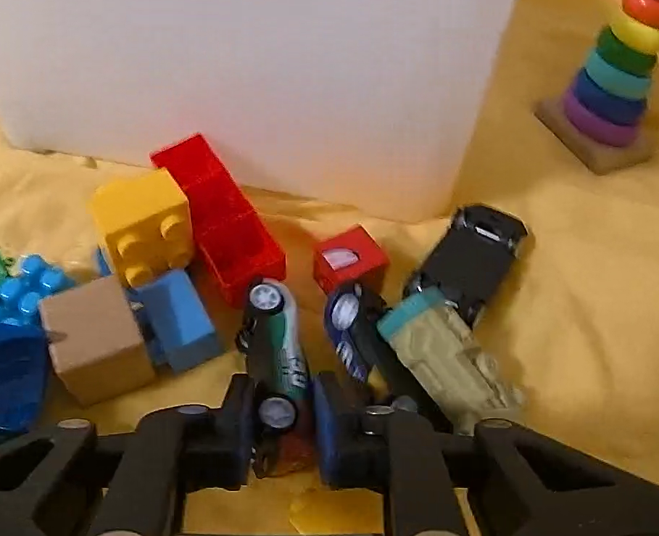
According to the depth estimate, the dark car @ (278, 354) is 13.3 cm from the camera.
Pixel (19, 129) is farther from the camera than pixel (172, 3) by 6.8 cm.
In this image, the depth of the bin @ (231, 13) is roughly 15.8 cm.
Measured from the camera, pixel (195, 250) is 18.1 cm away.
